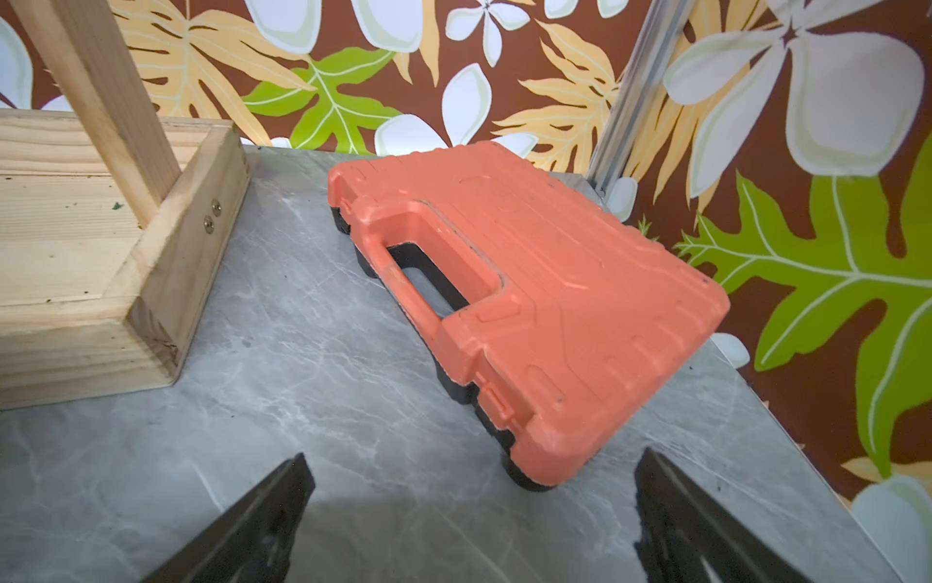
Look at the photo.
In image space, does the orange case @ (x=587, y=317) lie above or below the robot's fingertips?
The orange case @ (x=587, y=317) appears above the robot's fingertips in the frame.

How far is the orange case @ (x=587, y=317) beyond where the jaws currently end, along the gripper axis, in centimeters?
Close to 9.8 centimeters.

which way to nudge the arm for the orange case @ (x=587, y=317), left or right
right

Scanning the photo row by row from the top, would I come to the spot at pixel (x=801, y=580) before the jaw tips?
No.

